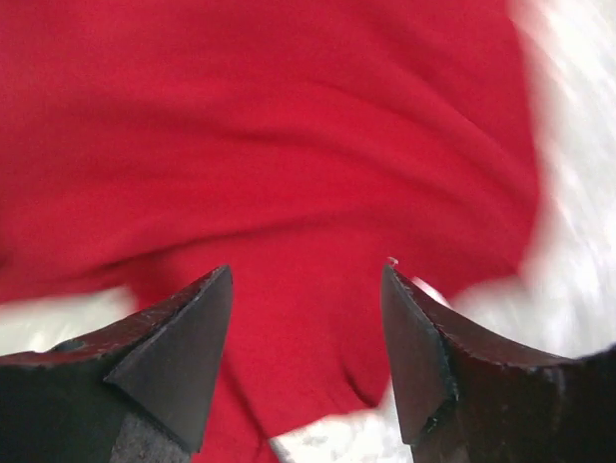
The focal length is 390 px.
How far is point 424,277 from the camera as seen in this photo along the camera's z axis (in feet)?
0.967

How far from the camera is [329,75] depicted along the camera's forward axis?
0.268m

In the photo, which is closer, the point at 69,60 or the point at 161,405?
the point at 161,405

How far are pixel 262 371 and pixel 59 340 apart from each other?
0.159 m

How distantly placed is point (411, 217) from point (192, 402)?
217 millimetres

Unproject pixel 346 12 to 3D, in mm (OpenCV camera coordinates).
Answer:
(26, -147, 259)

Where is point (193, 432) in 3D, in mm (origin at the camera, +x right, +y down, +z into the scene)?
(-31, 54, 107)

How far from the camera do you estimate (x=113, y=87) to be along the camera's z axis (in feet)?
0.878

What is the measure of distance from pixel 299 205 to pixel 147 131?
11.8 centimetres

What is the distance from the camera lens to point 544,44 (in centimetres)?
26.5

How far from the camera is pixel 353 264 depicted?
29.3 cm

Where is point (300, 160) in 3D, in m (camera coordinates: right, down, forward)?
(-0.006, -0.050, 0.279)

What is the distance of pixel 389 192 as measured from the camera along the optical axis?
0.282 m

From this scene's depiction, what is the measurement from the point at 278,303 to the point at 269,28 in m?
0.195

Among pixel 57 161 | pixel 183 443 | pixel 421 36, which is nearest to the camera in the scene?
pixel 183 443

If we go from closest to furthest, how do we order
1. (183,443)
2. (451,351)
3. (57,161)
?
(451,351)
(183,443)
(57,161)

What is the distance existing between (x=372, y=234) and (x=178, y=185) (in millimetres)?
146

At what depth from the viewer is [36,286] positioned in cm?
29.6

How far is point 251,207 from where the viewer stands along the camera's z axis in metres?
0.285

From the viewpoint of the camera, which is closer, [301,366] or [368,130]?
[368,130]

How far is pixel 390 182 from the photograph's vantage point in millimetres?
281

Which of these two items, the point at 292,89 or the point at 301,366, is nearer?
the point at 292,89

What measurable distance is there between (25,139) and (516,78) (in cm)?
34.9
